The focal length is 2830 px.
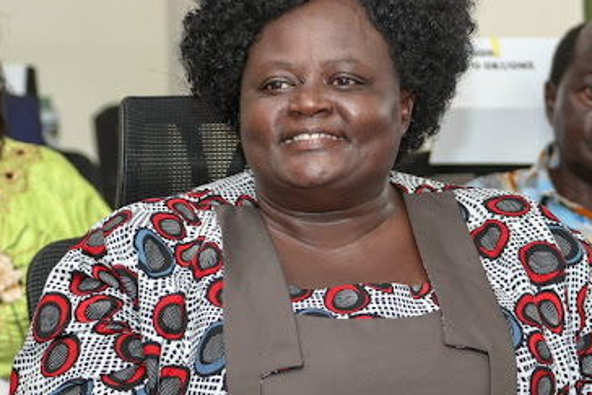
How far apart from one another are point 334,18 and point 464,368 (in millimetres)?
567

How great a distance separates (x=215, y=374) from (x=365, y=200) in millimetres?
554

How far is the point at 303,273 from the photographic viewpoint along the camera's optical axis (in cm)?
364

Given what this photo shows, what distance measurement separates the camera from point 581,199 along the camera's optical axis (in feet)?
18.2

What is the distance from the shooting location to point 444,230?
12.1ft

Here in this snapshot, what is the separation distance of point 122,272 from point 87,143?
9.77 m

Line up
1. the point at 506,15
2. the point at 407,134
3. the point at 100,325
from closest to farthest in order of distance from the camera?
the point at 100,325 < the point at 407,134 < the point at 506,15

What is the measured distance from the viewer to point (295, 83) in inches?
144

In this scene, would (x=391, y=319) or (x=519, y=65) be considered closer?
(x=391, y=319)

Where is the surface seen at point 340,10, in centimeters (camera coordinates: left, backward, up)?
(-6, -372, 25)

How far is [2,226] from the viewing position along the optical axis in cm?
506

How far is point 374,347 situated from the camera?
11.0 feet

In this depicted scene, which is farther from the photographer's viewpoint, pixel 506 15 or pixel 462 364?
pixel 506 15

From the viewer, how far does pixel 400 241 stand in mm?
3783

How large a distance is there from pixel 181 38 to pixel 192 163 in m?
0.22

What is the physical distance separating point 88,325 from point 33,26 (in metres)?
9.61

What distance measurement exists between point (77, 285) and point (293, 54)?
1.48ft

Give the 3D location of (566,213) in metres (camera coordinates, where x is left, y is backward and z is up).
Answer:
(-0.53, -5.50, -0.03)

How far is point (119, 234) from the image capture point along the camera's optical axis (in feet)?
11.7

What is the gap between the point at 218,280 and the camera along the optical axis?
347cm

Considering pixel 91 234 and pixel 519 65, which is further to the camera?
pixel 519 65

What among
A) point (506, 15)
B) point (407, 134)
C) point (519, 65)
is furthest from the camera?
point (506, 15)

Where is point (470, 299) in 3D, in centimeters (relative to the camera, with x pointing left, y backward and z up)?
(-22, -348, -13)
